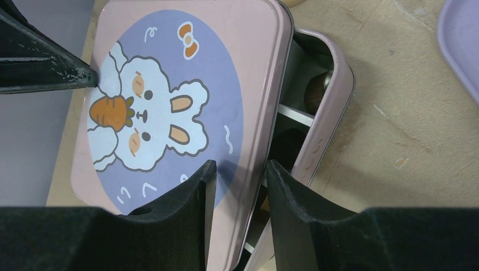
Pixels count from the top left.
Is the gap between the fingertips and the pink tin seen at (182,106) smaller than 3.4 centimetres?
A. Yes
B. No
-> B
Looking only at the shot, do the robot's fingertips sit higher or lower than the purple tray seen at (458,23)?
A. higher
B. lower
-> B
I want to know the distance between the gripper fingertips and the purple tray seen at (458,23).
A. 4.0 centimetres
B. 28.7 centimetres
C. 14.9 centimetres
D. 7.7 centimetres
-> C
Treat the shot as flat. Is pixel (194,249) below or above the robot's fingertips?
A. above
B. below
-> B
